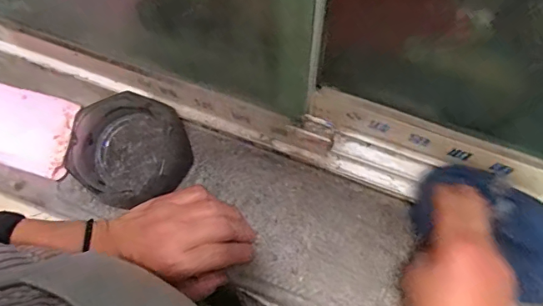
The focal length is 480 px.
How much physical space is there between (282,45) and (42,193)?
1.075ft

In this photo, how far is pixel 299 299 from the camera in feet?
1.516

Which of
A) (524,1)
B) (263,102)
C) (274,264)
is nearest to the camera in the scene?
(263,102)

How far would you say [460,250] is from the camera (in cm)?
37.7

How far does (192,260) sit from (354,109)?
0.650ft

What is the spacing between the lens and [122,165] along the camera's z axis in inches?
18.61

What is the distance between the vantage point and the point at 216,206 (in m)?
0.435

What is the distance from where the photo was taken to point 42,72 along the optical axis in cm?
52.0

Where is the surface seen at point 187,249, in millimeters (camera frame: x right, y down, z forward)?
(-73, 84, 417)

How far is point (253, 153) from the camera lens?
1.588 ft

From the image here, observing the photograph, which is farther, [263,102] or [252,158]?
[252,158]

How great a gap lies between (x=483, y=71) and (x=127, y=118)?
1.518 feet

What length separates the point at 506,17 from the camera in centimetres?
59.3

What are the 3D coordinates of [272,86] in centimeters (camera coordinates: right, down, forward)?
(0.1, -5.3, 37.9)

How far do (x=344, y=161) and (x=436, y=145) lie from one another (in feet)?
0.292

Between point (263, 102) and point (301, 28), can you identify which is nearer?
point (301, 28)

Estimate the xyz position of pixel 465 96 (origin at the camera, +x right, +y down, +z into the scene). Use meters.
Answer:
(0.269, -0.079, 0.661)

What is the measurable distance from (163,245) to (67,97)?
8.14 inches

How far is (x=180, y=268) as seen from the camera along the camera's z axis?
41.4cm

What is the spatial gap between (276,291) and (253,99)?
18.7cm

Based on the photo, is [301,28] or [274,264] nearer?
[301,28]

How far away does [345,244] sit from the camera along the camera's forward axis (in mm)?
456

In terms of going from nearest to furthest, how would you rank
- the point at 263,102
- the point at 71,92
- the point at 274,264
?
1. the point at 263,102
2. the point at 274,264
3. the point at 71,92
